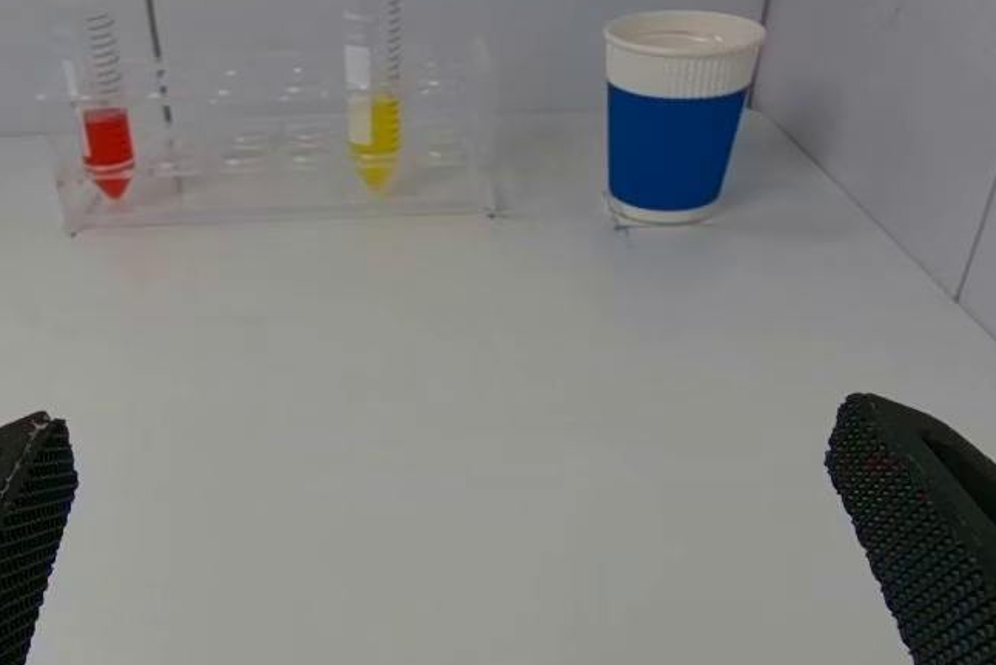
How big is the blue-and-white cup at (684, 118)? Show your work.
Physical span ≈ 11.0 cm
Opposite edges: (684, 11), (684, 222)
Span in the image = 222 - 11 = 211 px
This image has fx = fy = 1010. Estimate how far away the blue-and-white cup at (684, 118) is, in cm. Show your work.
Depth = focal length × physical span / span in the image = 1010 × 11.0 / 211 = 52.7 cm
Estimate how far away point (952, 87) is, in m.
0.450
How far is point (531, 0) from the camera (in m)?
0.647
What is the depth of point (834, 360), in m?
0.415
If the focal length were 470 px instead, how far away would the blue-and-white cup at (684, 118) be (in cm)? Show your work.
Depth = focal length × physical span / span in the image = 470 × 11.0 / 211 = 24.5 cm
